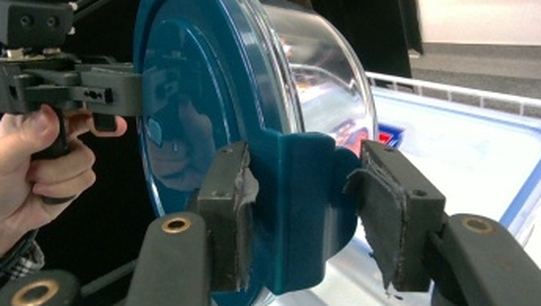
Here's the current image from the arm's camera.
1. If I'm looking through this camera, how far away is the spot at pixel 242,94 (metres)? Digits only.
0.099
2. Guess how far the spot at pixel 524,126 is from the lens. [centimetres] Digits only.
19.2
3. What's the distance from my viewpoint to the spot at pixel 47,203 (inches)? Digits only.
11.1
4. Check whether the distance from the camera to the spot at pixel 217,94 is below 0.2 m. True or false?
true
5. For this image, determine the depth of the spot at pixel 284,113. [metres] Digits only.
0.095
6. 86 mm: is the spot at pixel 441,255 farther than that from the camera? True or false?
false
